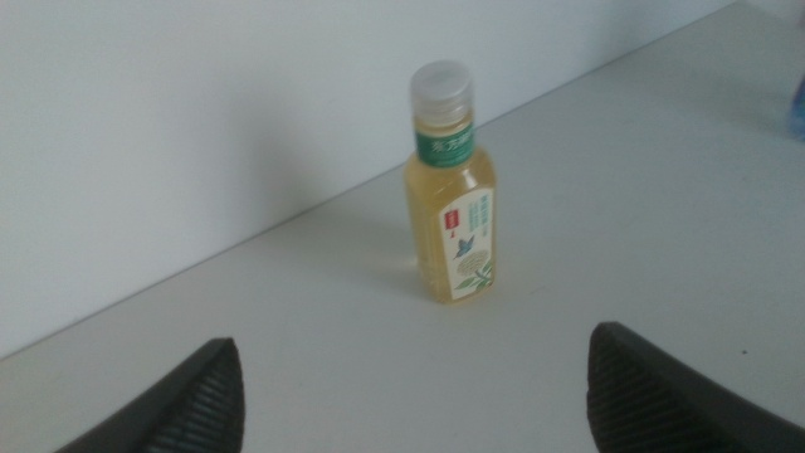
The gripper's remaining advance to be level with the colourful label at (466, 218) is 11.2 in.
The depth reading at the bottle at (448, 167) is 15.0 in.
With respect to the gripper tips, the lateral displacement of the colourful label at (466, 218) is 1.6 in right.
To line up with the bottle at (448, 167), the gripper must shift right.
